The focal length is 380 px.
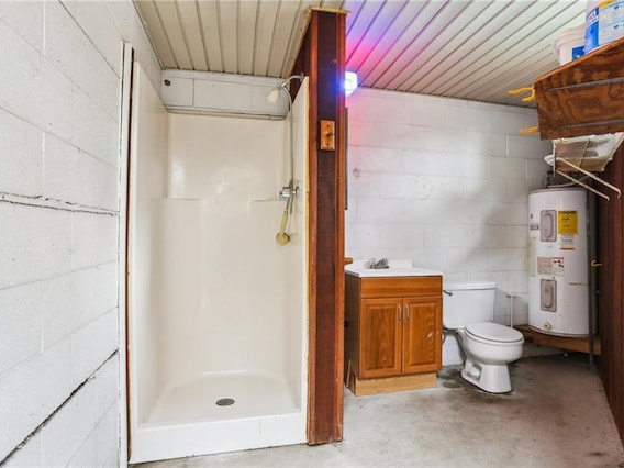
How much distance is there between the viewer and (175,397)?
2.29m

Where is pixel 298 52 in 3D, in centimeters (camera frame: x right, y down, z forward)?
(-8, -112, 233)

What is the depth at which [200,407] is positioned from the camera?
217 centimetres

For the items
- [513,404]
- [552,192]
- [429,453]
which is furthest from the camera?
[552,192]

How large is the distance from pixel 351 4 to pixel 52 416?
2.08 metres

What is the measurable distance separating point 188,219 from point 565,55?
224 cm

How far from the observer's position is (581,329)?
9.31 feet

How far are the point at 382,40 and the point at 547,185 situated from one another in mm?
2100

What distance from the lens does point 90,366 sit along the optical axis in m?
1.36

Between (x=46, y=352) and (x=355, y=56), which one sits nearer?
(x=46, y=352)

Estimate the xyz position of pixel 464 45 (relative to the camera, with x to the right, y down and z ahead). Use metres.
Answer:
(0.94, -1.16, 2.28)

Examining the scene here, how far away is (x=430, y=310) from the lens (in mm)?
2537

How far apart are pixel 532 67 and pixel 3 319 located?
3.12 metres

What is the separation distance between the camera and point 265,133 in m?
2.72

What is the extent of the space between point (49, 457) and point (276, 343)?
1.70 m

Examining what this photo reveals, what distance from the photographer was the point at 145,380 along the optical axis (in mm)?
2011

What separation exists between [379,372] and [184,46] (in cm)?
239

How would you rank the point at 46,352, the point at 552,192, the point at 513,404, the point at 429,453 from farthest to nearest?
the point at 552,192 > the point at 513,404 > the point at 429,453 > the point at 46,352

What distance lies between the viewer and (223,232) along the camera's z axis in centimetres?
267

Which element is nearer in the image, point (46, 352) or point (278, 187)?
point (46, 352)

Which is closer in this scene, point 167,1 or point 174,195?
point 167,1

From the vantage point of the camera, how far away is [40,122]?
101cm

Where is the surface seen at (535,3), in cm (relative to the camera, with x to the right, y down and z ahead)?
(112, -115, 184)
